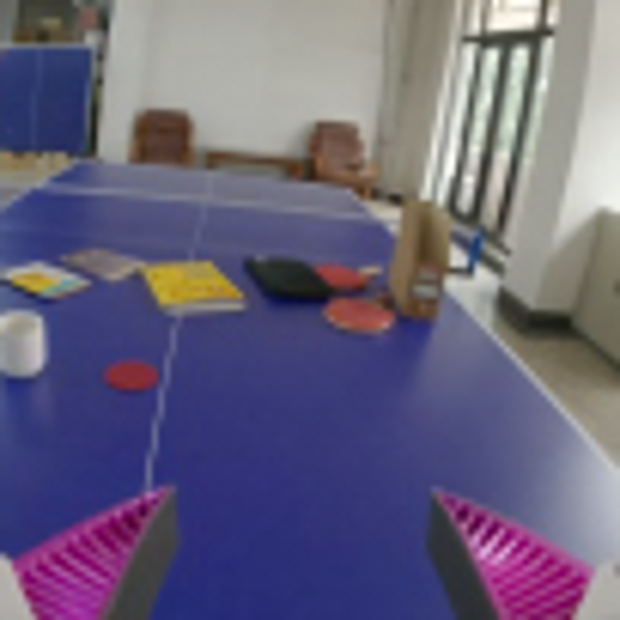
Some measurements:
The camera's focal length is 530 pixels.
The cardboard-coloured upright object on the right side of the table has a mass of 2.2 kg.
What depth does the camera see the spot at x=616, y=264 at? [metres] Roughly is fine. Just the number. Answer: 3.1
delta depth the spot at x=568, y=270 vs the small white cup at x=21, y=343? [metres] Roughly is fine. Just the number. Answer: 2.7
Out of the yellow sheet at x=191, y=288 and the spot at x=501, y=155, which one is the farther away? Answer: spot at x=501, y=155
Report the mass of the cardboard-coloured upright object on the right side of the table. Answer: The cardboard-coloured upright object has a mass of 2.2 kg.
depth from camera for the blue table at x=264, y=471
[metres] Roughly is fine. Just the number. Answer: 0.7
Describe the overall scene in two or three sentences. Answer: A blue ping-pong table fills most of the view, with books, paddles, a white cup and a few other items spread over it. Two pink gripper fingers reach in from the bottom corners. Behind the table are a white wall, two brown chairs and tall windows on the right.
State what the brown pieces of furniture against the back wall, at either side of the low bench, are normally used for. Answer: Sitting on
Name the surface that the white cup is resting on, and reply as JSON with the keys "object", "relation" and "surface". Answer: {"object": "white cup", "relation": "on", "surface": "blue table"}
